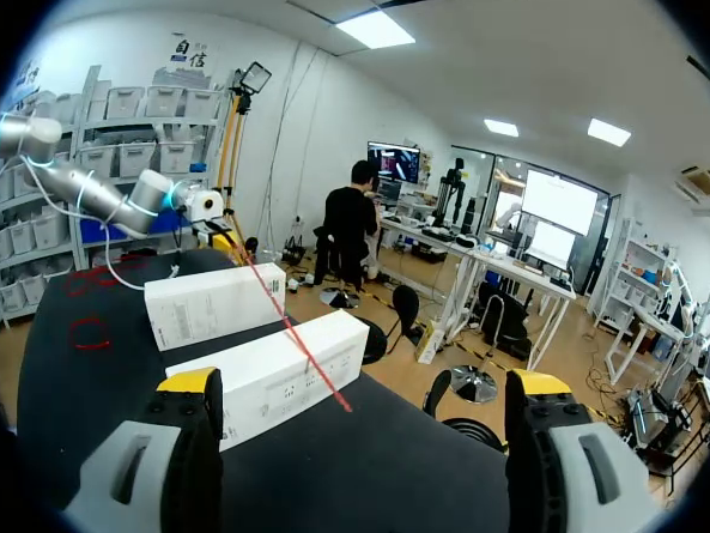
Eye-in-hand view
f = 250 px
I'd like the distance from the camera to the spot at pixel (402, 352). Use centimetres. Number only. 169
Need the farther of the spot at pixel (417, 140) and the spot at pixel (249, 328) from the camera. spot at pixel (417, 140)
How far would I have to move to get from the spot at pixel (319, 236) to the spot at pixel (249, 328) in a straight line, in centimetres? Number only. 143
